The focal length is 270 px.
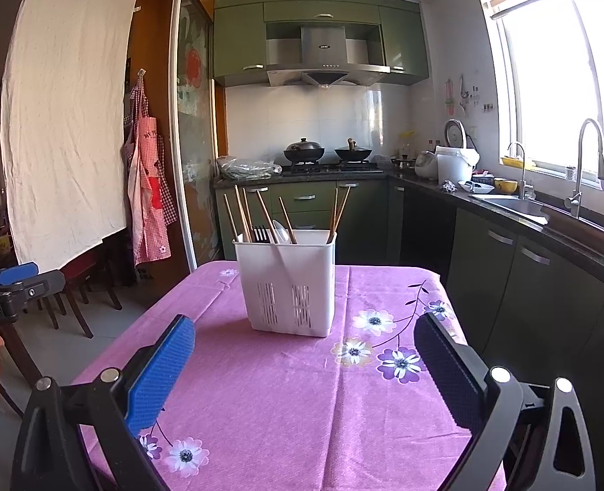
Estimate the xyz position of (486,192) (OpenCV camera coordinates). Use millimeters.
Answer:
(911, -259, 1091)

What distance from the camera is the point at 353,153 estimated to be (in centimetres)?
201.9

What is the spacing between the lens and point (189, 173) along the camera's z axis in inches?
57.63

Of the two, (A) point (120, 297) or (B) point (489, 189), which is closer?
(B) point (489, 189)

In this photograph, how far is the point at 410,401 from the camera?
0.27m

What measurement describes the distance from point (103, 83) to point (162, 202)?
74.4cm

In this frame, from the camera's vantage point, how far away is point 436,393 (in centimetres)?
27.7

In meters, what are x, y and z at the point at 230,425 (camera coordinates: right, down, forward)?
(-0.084, 0.211, 0.259)

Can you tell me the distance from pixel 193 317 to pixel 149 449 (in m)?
0.29

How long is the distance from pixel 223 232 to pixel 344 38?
1864 mm

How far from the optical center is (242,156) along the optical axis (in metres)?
2.30

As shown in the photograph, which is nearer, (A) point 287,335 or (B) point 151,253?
(A) point 287,335

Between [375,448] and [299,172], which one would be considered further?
[299,172]

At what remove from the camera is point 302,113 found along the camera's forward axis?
7.262 feet

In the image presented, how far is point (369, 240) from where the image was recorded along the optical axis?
208.0cm

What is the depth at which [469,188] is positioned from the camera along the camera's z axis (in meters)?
1.13

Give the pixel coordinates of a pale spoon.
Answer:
(280, 231)

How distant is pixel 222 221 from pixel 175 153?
79.9cm
